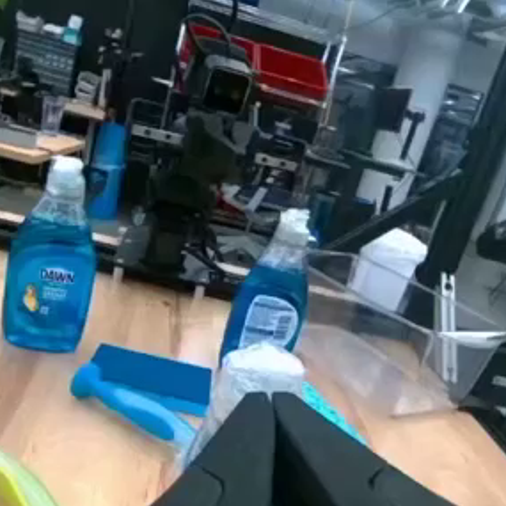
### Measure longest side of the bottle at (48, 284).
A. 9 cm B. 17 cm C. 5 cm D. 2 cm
B

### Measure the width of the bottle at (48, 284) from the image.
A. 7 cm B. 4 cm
A

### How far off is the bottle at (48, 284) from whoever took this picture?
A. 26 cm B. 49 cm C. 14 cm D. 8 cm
B

